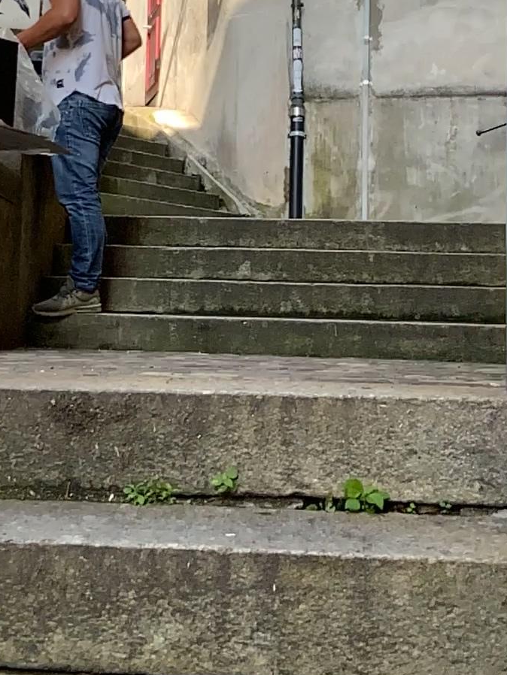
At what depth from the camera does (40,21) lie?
471 cm

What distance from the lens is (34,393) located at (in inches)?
78.2

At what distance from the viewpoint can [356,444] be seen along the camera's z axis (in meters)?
1.93

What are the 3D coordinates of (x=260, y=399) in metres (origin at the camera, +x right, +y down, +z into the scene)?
(0.01, 0.10, 1.97)

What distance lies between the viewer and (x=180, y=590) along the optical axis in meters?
1.61

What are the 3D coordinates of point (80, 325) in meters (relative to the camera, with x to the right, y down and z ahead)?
(-0.65, -0.04, 4.49)

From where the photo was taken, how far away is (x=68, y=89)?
15.5 ft

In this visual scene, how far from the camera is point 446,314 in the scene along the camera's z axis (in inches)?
188

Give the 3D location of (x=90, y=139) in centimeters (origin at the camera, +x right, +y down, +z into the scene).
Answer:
(-66, -80, 480)

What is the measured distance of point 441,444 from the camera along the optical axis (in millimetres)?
1922

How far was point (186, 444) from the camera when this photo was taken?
1.94 metres

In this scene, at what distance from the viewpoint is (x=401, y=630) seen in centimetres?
160
